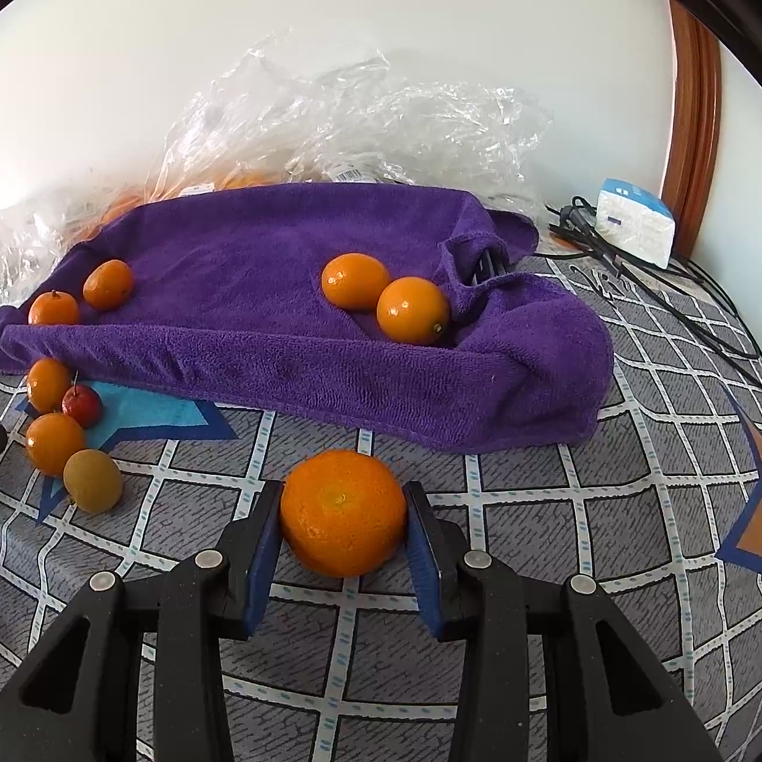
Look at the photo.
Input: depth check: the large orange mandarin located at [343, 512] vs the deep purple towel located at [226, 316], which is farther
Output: the deep purple towel
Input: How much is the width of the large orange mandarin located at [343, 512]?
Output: 3.7cm
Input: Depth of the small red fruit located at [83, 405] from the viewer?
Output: 14.9cm
